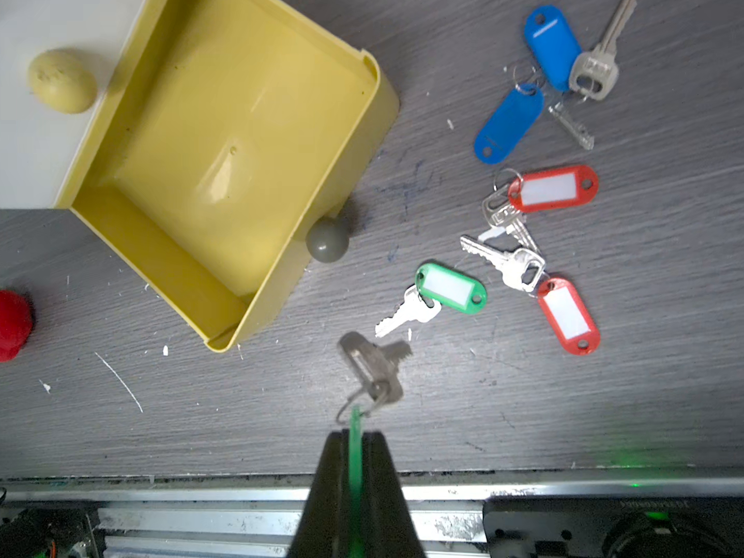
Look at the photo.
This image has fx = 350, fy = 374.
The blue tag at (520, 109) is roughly 0.022 m across.
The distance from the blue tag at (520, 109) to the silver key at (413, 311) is 0.139 m.
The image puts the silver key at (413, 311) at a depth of 0.247 m.
